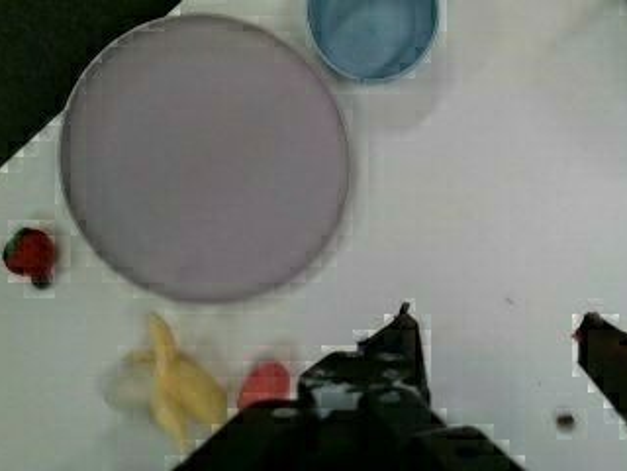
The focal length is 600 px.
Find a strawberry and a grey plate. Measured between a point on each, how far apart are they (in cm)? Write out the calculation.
Strawberry: at (30, 254), depth ≈ 52.4 cm
Grey plate: at (206, 152), depth ≈ 52.5 cm
Gap in the image plane ≈ 17.5 cm
Depth gap = 52.5 - 52.4 = 0.1 cm
Straight-line distance = sqrt(gap in the image plane^2 + depth gap^2) = sqrt(17.5^2 + 0.1^2) = 17.5 cm
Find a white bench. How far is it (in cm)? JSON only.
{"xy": [510, 185], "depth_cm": 53.7}
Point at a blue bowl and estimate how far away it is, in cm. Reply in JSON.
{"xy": [373, 34], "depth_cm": 53.5}
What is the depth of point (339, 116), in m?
0.530
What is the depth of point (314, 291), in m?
0.537
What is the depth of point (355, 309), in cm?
53.3
